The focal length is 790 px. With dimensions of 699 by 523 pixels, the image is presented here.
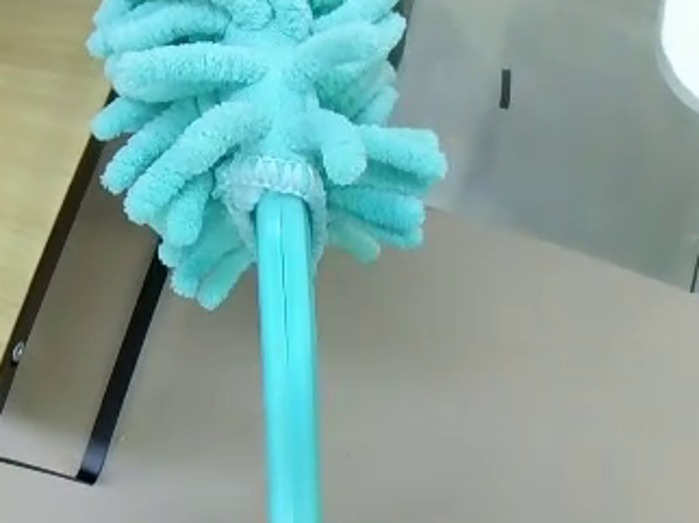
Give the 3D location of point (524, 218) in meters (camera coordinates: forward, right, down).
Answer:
(1.431, 0.324, -0.084)

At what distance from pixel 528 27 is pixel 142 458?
4.596 ft

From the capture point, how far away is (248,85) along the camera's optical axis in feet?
0.471

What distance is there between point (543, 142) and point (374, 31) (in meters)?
1.396

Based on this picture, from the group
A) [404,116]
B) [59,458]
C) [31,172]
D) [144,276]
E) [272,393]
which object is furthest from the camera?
[404,116]

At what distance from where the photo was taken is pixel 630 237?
1.442 m

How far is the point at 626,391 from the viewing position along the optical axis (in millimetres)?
427

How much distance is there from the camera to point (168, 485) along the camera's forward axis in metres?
0.390

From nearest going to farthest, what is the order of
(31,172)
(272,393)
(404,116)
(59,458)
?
1. (272,393)
2. (31,172)
3. (59,458)
4. (404,116)

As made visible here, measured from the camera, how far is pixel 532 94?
59.50 inches

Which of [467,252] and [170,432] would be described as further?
[467,252]

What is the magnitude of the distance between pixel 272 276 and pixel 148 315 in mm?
295

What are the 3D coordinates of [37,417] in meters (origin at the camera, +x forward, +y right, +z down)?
(0.394, -0.168, 0.083)

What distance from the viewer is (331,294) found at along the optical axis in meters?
0.430

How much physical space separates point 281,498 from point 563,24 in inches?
63.68

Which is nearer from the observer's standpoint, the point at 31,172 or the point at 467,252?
the point at 31,172

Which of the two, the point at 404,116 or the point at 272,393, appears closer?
the point at 272,393

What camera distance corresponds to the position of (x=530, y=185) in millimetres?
1451

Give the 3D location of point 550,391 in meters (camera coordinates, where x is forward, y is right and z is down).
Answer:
(0.423, 0.113, 0.070)

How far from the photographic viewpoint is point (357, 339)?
42.3cm

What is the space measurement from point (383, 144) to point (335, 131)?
0.042ft

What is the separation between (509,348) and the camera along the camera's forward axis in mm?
429

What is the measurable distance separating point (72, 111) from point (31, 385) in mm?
189
